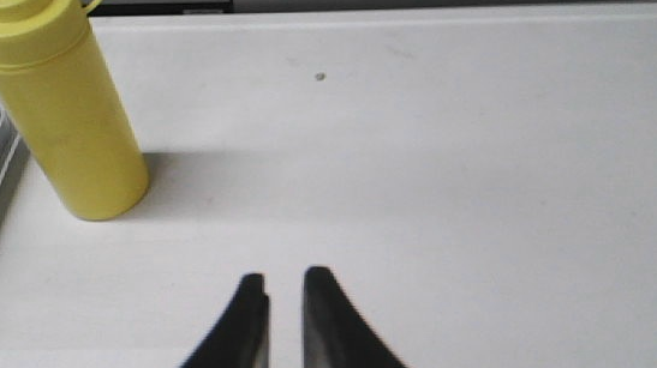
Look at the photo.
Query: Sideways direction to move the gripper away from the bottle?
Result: right
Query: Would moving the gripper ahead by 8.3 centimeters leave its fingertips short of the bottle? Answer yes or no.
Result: yes
